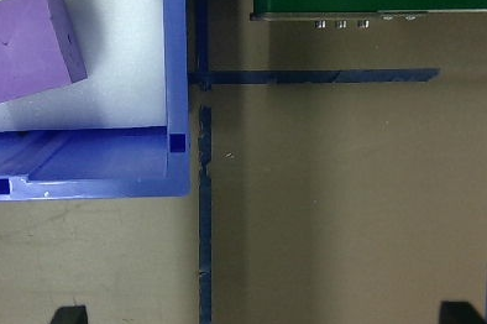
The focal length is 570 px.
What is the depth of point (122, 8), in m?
0.389
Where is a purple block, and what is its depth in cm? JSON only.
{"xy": [17, 42], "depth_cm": 33.2}
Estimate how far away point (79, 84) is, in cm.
39.4
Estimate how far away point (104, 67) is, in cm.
39.3
